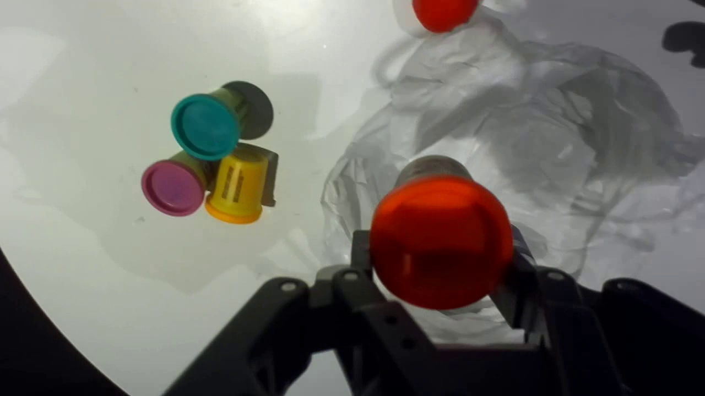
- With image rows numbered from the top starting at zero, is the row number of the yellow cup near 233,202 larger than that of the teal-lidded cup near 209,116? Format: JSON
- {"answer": "yes"}
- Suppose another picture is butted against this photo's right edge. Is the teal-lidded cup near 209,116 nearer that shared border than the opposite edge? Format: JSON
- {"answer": "no"}
